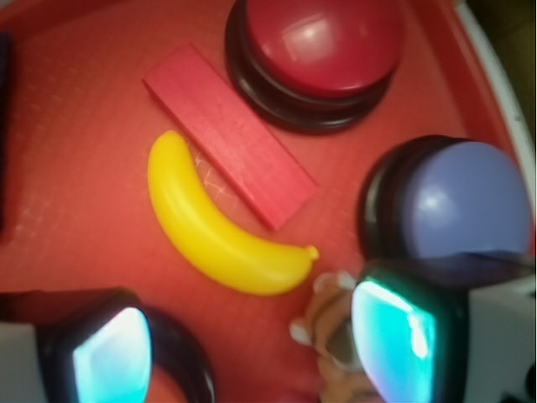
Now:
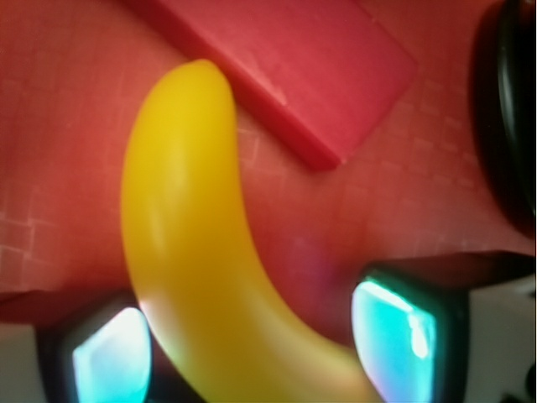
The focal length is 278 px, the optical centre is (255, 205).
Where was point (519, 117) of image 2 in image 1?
[376, 218]
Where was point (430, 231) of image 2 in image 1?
[319, 270]
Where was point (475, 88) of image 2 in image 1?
[362, 197]
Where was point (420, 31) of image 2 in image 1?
[335, 161]
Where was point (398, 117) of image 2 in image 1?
[311, 206]
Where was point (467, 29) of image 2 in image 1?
[366, 163]
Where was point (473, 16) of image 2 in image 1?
[373, 155]
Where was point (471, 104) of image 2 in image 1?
[358, 205]
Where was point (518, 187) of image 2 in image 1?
[372, 256]
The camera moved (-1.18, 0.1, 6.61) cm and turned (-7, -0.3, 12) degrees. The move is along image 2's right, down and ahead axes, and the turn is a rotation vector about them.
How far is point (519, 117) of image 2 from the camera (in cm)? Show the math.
Match in image 1: (376, 218)
Lens distortion: too large to triangulate
Depth by eye ≈ 6.4 cm
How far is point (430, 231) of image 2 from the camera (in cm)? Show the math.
Match in image 1: (319, 270)
Lens distortion: too large to triangulate
Depth by eye ≈ 7.6 cm
